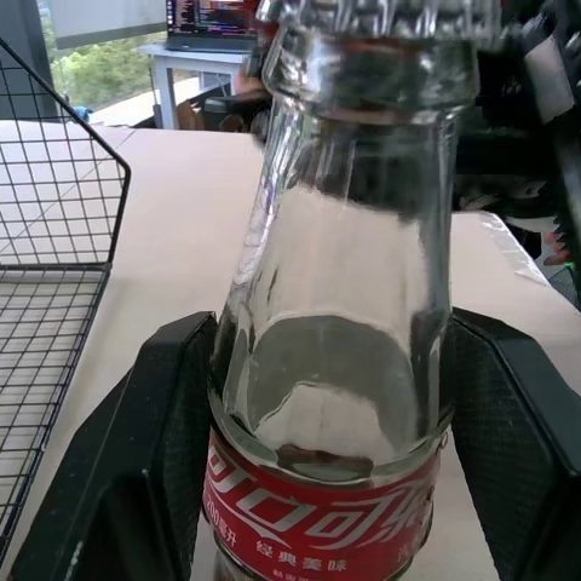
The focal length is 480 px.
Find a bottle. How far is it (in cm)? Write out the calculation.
Pixel: (328, 515)
Endpoints: (235, 277), (449, 301)
Apparent size = √((449 - 235)² + (301 - 277)²) = 215 px
Actual size ≈ 3.6 cm
Distance from the camera = focal length × actual size / apparent size = 480 × 3.6 / 215 = 8.0 cm
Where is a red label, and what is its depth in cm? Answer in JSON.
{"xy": [294, 531], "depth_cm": 8.1}
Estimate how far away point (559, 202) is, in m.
0.121
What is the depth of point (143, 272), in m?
0.308
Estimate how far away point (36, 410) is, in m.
0.211
